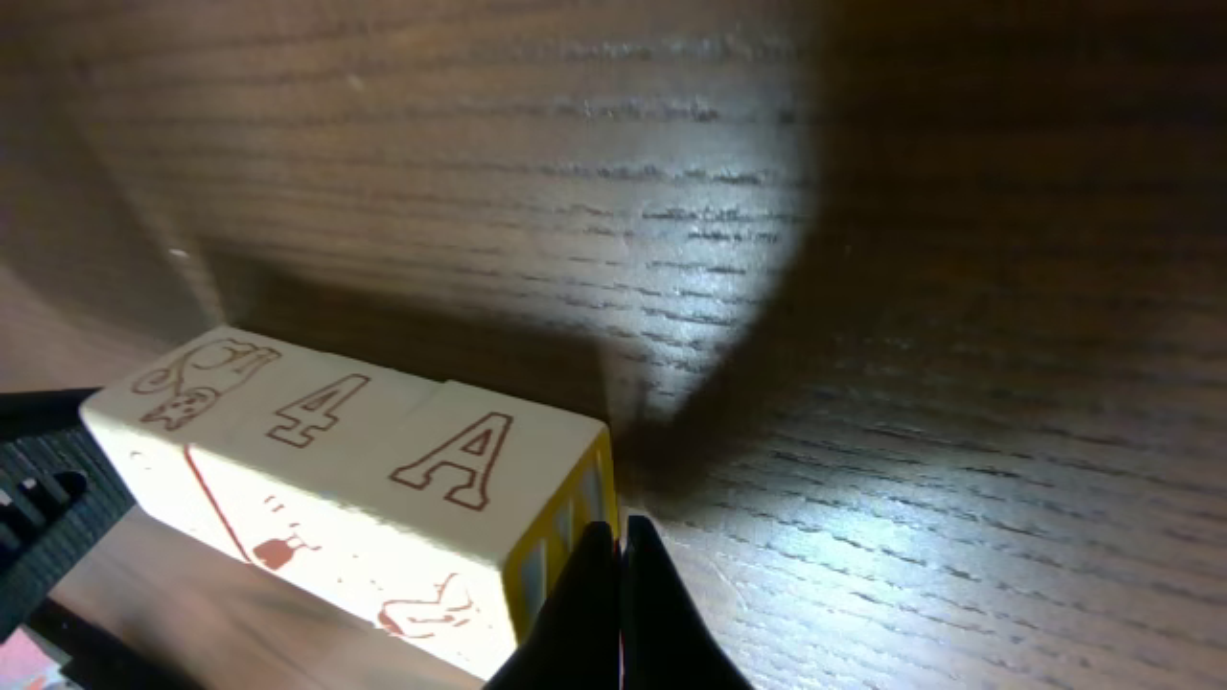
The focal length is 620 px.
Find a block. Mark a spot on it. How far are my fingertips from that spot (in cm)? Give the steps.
Where the fingertips would meet: at (606, 570), depth ≈ 9.5 cm
Block: at (407, 489), depth ≈ 8.5 cm
Forward = object depth - fingertip depth = 8.5 - 9.5 = -1.0 cm
Right of the fingertips ≈ -2.7 cm
Down from the fingertips ≈ -1.5 cm
Straight-line distance = √(forward² + right² + down²) = √((-1.0)² + (-2.7)² + (-1.5)²) = 3.2 cm
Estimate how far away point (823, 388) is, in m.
0.07
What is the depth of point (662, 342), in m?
0.08
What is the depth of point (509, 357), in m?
0.10
